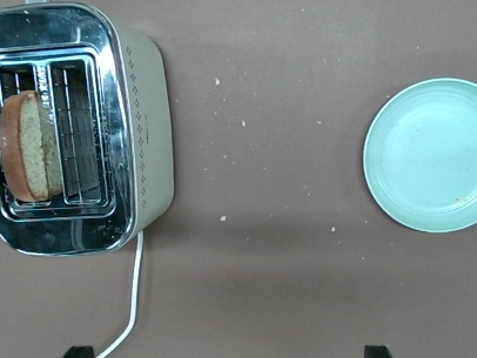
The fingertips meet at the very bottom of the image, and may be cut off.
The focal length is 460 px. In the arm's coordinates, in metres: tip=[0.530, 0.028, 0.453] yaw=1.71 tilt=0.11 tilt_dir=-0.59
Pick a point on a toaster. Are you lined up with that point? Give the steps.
Toaster: pixel (95, 72)
Going straight down, the gripper lands at: (278, 171)
Offset right in the picture ≈ -0.165 m
Offset up in the picture ≈ 0.123 m
Picture right, in the arm's axes = (cos(yaw), sin(yaw)) = (cos(1.71), sin(1.71)) = (-0.139, 0.990)
Picture up, in the arm's axes = (-sin(yaw), cos(yaw)) = (-0.990, -0.139)
Move = offset right * picture right + offset up * picture up = -0.165 * (-0.139, 0.990) + 0.123 * (-0.990, -0.139) = (-0.099, -0.180) m
Target = tip + move = (0.530, 0.028) + (-0.099, -0.180) = (0.431, -0.152) m
Length of the move = sqrt((-0.099)^2 + (-0.180)^2) = 0.205 m
Lined up (within 0.02 m)? 0.205 >= 0.02, so no
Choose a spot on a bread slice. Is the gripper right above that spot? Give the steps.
Bread slice: pixel (29, 161)
Going straight down, the gripper lands at: (278, 171)
Offset right in the picture ≈ -0.218 m
Offset up in the picture ≈ 0.043 m
Picture right, in the arm's axes = (cos(yaw), sin(yaw)) = (cos(1.71), sin(1.71)) = (-0.139, 0.990)
Picture up, in the arm's axes = (-sin(yaw), cos(yaw)) = (-0.990, -0.139)
Move = offset right * picture right + offset up * picture up = -0.218 * (-0.139, 0.990) + 0.043 * (-0.990, -0.139) = (-0.012, -0.222) m
Target = tip + move = (0.530, 0.028) + (-0.012, -0.222) = (0.518, -0.194) m
Length of the move = sqrt((-0.012)^2 + (-0.222)^2) = 0.222 m
Lined up (within 0.02 m)? 0.222 >= 0.02, so no
